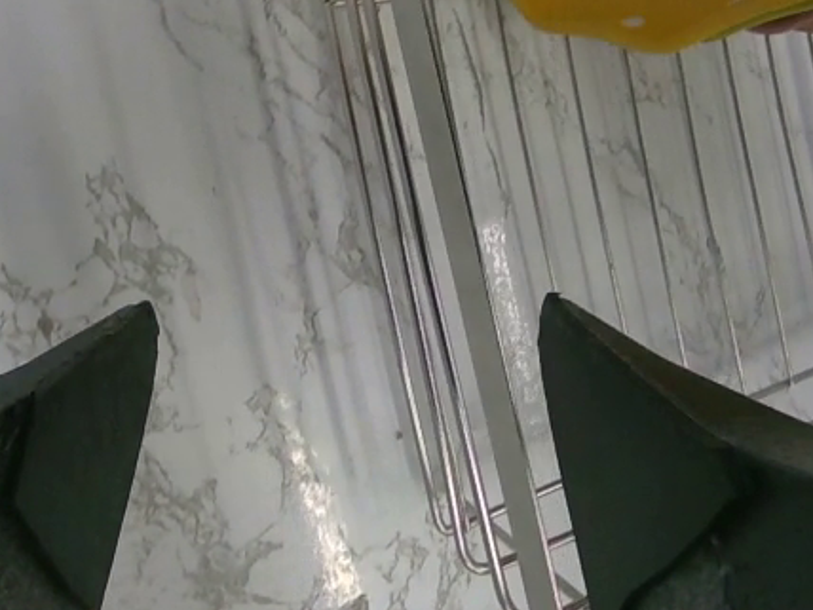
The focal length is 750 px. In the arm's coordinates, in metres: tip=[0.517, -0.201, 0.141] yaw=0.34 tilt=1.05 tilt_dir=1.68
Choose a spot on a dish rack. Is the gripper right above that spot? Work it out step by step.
Dish rack: at (732, 196)
Going straight down, the gripper lands at: (217, 321)
Offset right in the picture ≈ 0.253 m
Offset up in the picture ≈ 0.060 m
Picture right, in the arm's axes = (cos(yaw), sin(yaw)) = (cos(0.34), sin(0.34)) = (0.943, 0.333)
Picture up, in the arm's axes = (-sin(yaw), cos(yaw)) = (-0.333, 0.943)
Move = offset right · picture right + offset up · picture up = 0.253 · (0.943, 0.333) + 0.060 · (-0.333, 0.943) = (0.219, 0.141) m
Target = tip + move = (0.517, -0.201) + (0.219, 0.141) = (0.736, -0.060) m
Distance to move = √(0.219² + 0.141²) = 0.260 m
Lined up (within 0.02 m)? 0.260 ≥ 0.02, so no
